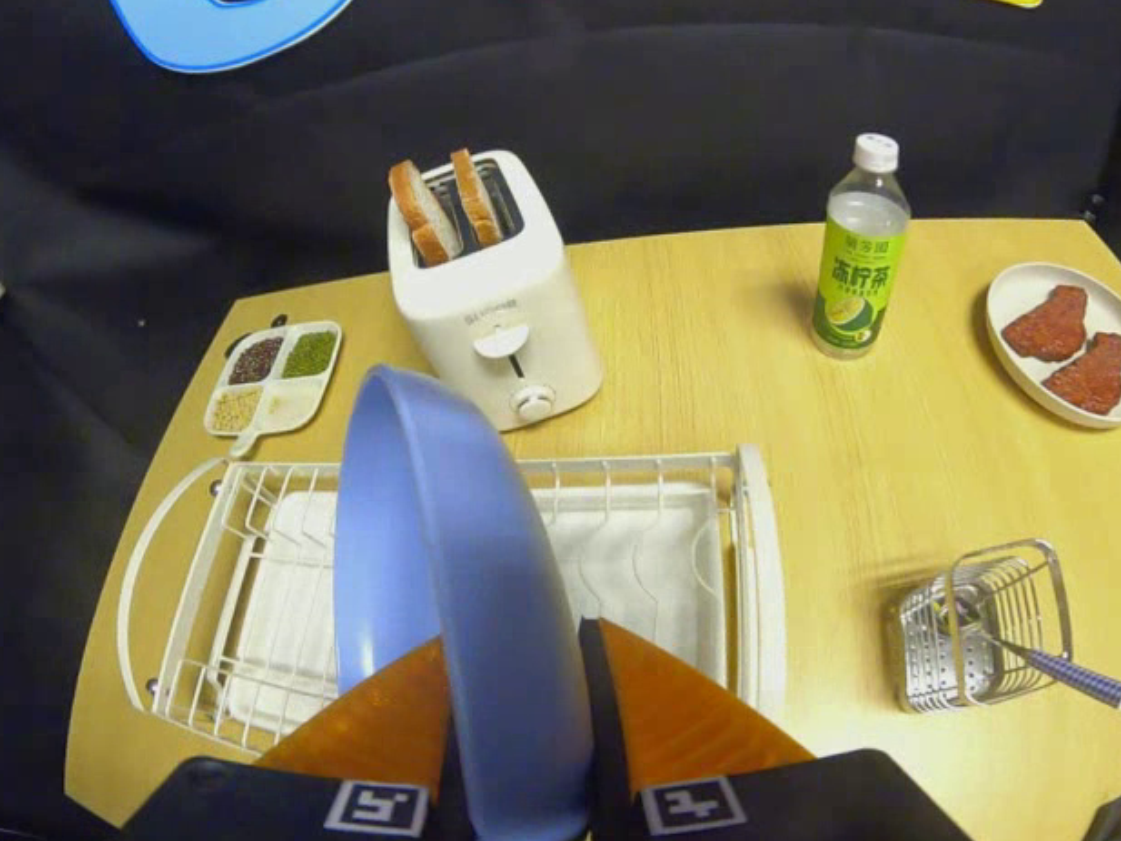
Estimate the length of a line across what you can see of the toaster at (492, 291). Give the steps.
Physical size: about 11.1 cm
Edge pixels: (405, 320), (569, 266)
Size in the image = sqrt((569 - 405)^2 + (320 - 266)^2) = 173 px
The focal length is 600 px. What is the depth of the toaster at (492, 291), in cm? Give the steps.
Depth = focal length * physical size / size in the image = 600 * 11.1 / 173 = 38.5 cm
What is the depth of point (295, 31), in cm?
43.1
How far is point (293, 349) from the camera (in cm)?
58.8
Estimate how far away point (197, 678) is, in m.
0.365
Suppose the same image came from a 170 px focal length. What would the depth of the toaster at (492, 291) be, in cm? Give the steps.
Depth = focal length * physical size / size in the image = 170 * 11.1 / 173 = 10.9 cm
